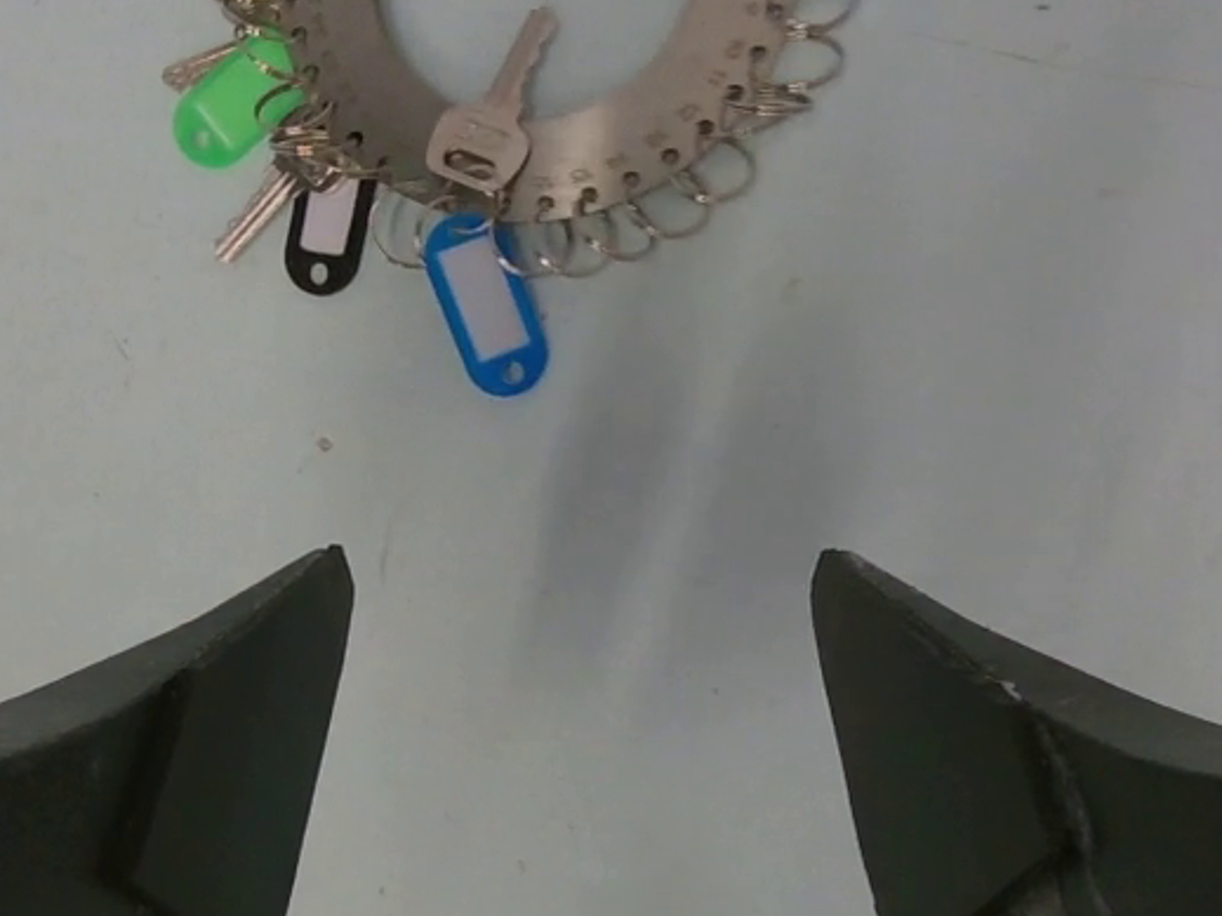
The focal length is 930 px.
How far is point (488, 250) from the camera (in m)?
0.243
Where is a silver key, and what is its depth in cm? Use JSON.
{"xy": [479, 142], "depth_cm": 24.5}
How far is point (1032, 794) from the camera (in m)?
0.079
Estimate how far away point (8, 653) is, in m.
0.280
